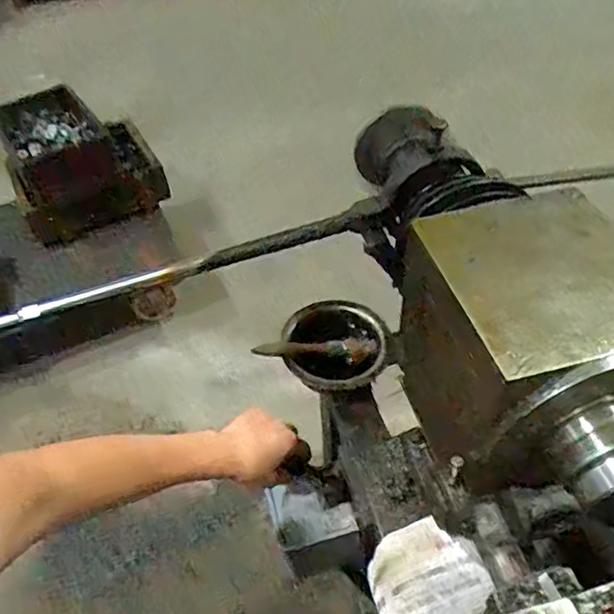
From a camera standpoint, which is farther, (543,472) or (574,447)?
(543,472)

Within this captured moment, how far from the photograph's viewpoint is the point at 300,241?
62.4cm

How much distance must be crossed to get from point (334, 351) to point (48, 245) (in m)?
1.302

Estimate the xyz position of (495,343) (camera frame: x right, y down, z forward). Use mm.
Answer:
(126, 25, 399)

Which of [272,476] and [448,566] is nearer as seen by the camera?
[448,566]

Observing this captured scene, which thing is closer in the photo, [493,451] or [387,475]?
[493,451]

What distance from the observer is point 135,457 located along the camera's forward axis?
0.535 metres

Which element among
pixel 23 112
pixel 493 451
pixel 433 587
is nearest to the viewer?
pixel 493 451

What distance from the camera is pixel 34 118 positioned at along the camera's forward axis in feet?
4.626

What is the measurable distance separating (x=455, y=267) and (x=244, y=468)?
30.7 centimetres

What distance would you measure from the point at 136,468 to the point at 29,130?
122.6 cm

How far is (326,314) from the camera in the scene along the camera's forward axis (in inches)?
29.73

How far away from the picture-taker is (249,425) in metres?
0.637

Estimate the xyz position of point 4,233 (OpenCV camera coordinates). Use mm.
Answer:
(-897, -219, 1767)

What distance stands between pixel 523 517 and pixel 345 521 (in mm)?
223

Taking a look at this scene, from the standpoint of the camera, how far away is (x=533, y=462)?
0.503m

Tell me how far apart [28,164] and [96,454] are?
52.07 inches

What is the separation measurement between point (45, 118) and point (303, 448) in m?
1.143

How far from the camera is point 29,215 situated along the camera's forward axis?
164.6 cm

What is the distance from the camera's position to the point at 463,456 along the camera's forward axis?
1.590 ft

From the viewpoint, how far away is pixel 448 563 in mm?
570

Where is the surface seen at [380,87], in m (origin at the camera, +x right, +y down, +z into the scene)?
(0.078, -0.233, 0.631)

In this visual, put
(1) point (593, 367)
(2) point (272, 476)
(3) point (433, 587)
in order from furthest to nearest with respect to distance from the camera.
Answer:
(2) point (272, 476)
(3) point (433, 587)
(1) point (593, 367)
